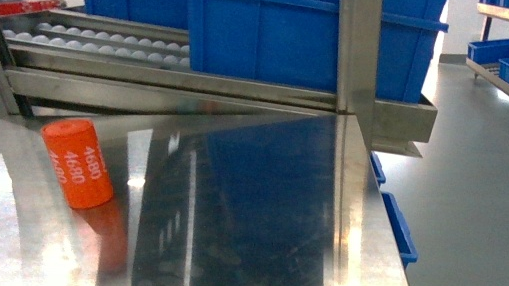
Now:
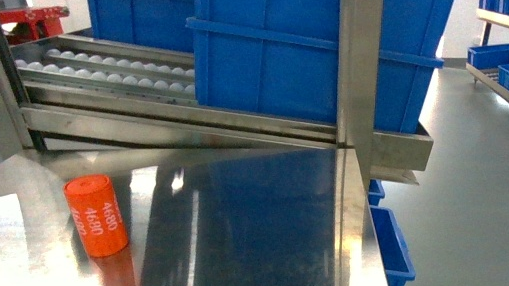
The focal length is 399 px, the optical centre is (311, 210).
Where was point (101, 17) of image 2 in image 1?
out of view
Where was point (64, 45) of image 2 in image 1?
[56, 21]
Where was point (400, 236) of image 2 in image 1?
[401, 219]
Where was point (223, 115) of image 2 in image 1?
[218, 81]
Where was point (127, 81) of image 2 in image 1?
[120, 53]
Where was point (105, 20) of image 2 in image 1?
out of view
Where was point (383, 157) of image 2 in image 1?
[385, 127]
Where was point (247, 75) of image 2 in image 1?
[244, 40]
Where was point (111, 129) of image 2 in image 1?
[101, 94]
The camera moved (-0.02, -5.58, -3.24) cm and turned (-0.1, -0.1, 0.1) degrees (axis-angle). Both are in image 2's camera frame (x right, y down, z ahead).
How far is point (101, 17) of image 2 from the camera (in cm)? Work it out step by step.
In image 1: out of view, so can't triangulate
Depth ≈ 113.0 cm
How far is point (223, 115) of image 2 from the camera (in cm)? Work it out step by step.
In image 1: (218, 81)
Lens distortion: small
Without the rotation = (218, 81) rotated by (0.1, 0.1, -0.1) degrees = (218, 80)
Disparity in y = 80 - 115 = -35 px
Pixels from centre = 80 - 210 = -130 px
Depth = (focal length * move down - pixels from centre * move ahead) / disparity = (399 * (-5.58) - (-130) * (-3.24)) / (-35) = (-2226.42 - 421.2) / (-35) = -2647.62 / (-35) = 75.6 cm
